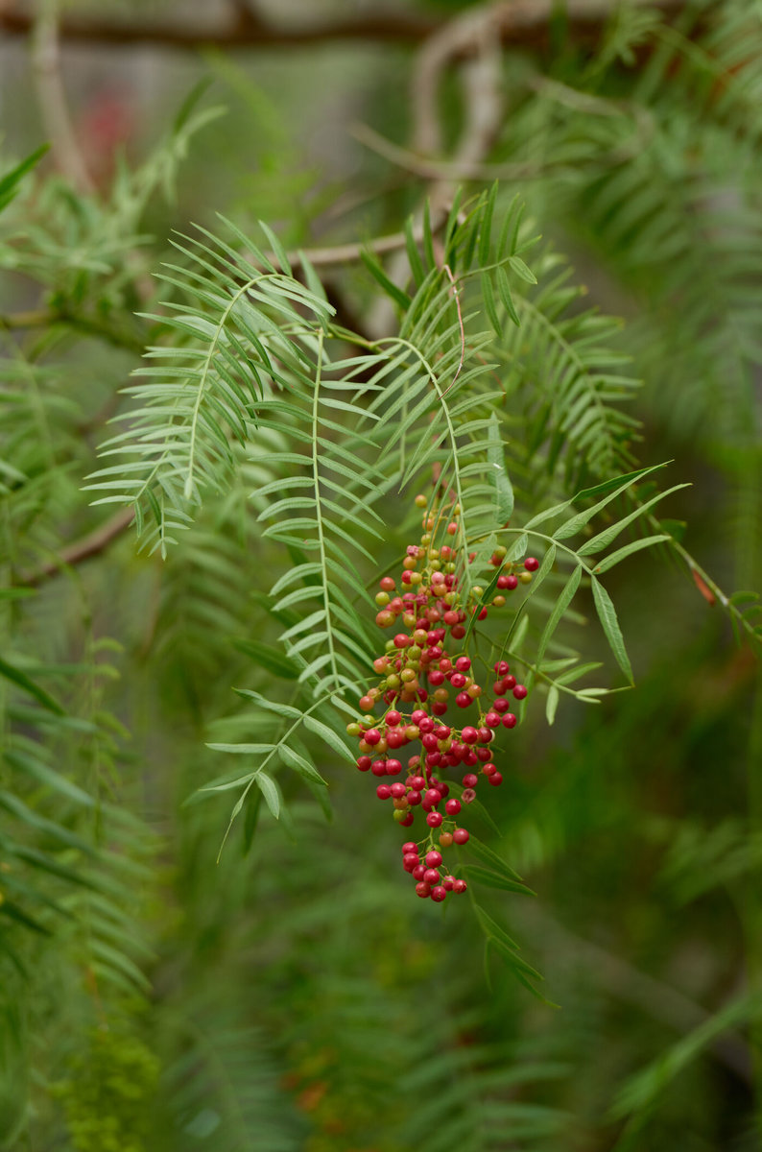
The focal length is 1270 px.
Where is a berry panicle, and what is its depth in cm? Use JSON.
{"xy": [429, 696], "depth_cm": 48.1}
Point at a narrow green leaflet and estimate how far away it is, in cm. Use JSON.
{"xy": [498, 472], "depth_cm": 46.9}
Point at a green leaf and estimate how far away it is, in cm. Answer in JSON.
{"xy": [600, 505], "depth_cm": 44.7}
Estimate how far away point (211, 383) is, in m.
0.48
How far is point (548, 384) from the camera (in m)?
0.63
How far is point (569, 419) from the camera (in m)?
0.60
